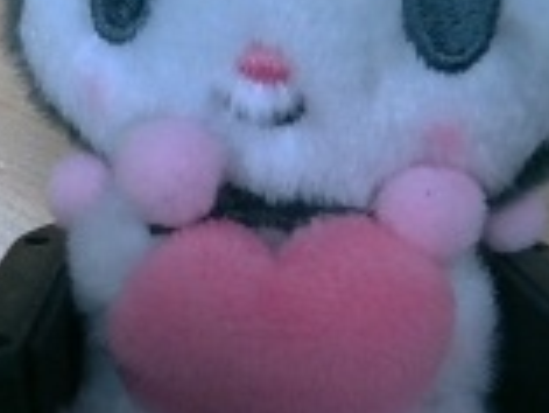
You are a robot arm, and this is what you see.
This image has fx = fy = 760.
Q: Depth to the point located at [295, 57], please.
A: 73 millimeters, roughly.
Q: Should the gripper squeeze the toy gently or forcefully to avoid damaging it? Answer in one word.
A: Gently
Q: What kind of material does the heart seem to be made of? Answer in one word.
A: Fabric
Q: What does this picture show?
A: It shows a close-up of a soft white character with embroidered dark eyes, pink pom-poms and a big pink heart on its front, with black gripper parts at the sides.
